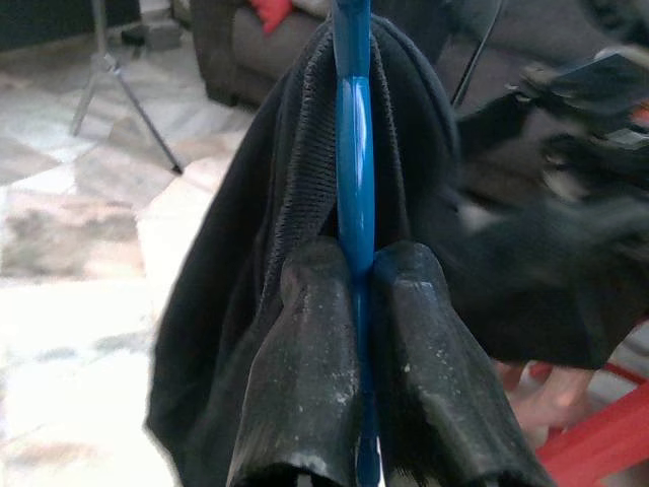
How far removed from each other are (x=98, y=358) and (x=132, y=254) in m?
0.283

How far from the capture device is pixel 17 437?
70.0 cm

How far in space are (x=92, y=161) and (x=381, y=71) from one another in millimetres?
1347

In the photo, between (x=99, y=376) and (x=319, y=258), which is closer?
(x=319, y=258)

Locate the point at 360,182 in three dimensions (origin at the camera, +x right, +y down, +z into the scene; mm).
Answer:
(8, -15, 91)

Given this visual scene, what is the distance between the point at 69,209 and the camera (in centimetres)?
107.4

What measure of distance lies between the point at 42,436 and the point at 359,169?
86.5 cm

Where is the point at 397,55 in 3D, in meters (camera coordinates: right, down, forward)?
(0.021, -0.055, 0.116)

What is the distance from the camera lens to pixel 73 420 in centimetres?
73.3

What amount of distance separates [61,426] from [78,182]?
70.2 centimetres

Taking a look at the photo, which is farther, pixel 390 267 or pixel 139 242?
pixel 139 242

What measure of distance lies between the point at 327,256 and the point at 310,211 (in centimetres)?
2.5

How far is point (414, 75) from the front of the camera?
0.396 feet

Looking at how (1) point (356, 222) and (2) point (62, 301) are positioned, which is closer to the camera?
(1) point (356, 222)

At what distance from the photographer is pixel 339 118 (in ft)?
0.299

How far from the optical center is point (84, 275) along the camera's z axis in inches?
37.12

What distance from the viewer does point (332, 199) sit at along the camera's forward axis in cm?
10.7

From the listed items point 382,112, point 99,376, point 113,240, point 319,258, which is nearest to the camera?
point 319,258

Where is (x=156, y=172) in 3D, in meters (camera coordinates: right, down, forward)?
(-0.513, -0.231, 1.243)

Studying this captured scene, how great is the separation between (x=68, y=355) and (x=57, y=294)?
162 millimetres

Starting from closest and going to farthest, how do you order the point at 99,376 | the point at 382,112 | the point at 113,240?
the point at 382,112 → the point at 99,376 → the point at 113,240

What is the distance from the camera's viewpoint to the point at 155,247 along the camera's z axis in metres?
1.037

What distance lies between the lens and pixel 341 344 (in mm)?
61
